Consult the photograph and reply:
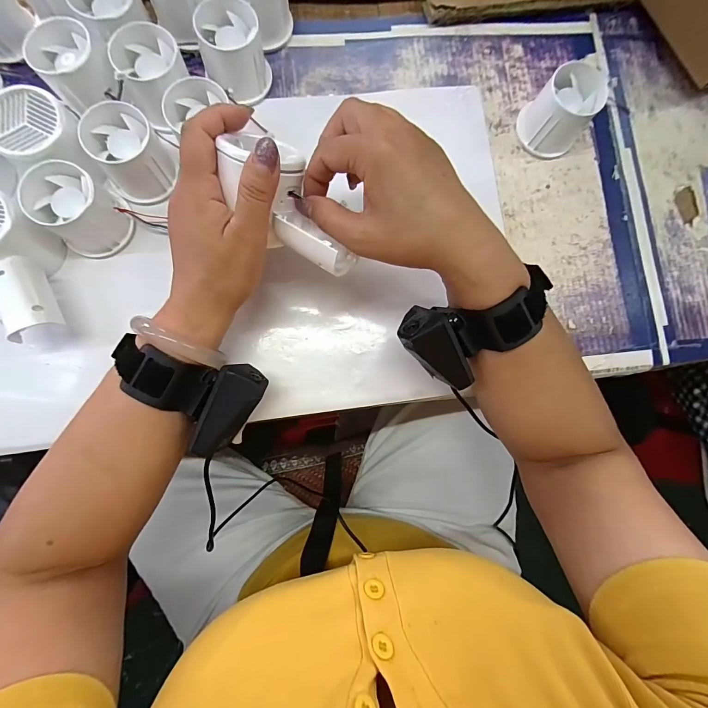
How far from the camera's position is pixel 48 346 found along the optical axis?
290 millimetres

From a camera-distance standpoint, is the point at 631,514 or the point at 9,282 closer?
the point at 631,514

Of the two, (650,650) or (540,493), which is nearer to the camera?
(650,650)

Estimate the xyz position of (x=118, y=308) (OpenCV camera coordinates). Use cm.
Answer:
(-19.9, -3.9, 29.9)

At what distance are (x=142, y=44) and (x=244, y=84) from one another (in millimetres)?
79

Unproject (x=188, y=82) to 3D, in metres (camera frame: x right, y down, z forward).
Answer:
(-0.129, -0.212, 0.277)

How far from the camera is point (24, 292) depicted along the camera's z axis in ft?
0.840

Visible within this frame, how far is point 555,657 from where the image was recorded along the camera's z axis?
0.184m

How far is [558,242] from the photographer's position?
33.8 centimetres

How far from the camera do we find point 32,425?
0.291m

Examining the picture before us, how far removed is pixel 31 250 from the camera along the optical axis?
0.273 meters

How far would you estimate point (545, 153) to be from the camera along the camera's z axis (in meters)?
0.336

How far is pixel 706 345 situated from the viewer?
340mm

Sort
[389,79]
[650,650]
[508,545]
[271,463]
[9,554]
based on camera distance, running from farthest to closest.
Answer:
[271,463] → [508,545] → [389,79] → [9,554] → [650,650]

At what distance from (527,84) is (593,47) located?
86mm

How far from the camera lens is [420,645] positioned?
0.204 meters

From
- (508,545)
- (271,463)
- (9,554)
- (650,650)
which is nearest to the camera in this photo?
(650,650)

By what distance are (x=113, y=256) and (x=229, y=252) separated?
0.500 feet

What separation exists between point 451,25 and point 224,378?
0.403 meters

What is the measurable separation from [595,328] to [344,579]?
0.304 metres

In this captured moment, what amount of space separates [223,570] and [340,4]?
0.618 meters

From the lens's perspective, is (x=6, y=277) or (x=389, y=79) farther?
(x=389, y=79)

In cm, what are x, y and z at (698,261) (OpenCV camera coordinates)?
(33.5, -9.0, 34.5)
